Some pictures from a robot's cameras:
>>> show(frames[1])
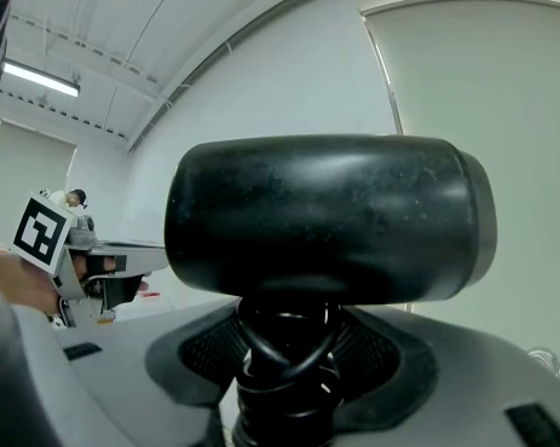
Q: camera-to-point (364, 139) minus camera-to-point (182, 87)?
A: Approximately -141.2 centimeters
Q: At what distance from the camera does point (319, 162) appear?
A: Approximately 6.6 centimeters
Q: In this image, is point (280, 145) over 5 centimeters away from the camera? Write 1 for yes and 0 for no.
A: 1
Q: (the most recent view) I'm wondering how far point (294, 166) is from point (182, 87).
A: Approximately 223.1 centimeters
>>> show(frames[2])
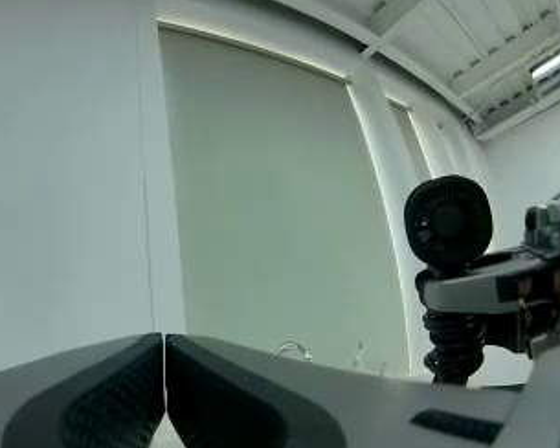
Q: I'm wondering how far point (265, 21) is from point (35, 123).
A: Approximately 145.2 centimeters
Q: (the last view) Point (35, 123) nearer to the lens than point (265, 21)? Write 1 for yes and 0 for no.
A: 1
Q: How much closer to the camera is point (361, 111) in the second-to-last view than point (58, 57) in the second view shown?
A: 19.3 centimeters
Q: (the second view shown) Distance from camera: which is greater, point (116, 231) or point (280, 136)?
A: Point (280, 136)
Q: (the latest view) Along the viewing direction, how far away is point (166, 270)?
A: Approximately 73.7 centimeters
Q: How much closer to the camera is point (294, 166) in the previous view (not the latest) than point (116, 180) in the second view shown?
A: 62.6 centimeters
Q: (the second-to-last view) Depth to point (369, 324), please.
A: Approximately 7.0 centimeters
